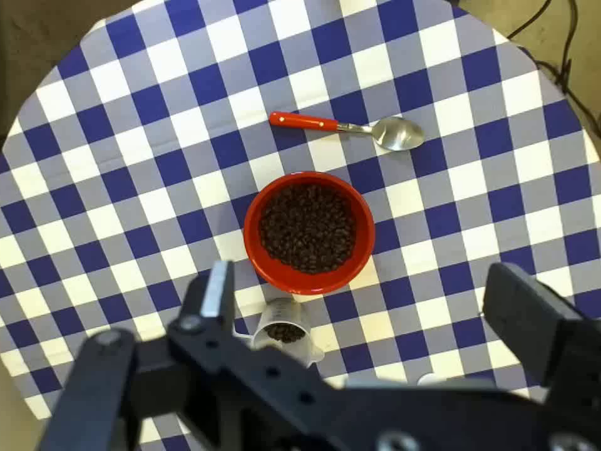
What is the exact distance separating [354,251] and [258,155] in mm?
178

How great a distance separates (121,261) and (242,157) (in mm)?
238

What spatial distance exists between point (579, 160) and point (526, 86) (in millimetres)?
117

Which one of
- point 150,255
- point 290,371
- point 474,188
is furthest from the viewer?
point 150,255

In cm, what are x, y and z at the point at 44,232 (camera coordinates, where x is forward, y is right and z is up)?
(64.3, -37.1, -1.0)

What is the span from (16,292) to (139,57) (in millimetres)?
402

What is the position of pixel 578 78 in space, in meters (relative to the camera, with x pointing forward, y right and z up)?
(1.354, 0.782, 0.415)

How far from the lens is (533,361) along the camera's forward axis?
136mm

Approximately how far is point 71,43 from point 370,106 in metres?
1.148

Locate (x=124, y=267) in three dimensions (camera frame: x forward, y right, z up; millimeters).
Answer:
(656, -258, -61)

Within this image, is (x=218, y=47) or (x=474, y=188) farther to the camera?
(x=474, y=188)

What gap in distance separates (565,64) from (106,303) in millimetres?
1348

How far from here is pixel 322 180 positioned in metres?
0.575

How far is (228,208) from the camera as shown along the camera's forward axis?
624 millimetres

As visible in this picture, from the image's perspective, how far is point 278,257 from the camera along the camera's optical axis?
621 mm

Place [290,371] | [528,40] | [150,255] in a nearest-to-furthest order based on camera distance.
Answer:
[290,371]
[150,255]
[528,40]

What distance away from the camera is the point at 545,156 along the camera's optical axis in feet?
1.948

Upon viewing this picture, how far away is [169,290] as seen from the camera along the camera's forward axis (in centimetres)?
66.5

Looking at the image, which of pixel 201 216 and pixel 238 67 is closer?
pixel 238 67

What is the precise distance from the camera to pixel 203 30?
0.558 m

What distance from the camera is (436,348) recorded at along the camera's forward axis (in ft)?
2.220

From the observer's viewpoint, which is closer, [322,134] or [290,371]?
[290,371]

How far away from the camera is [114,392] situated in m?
0.089
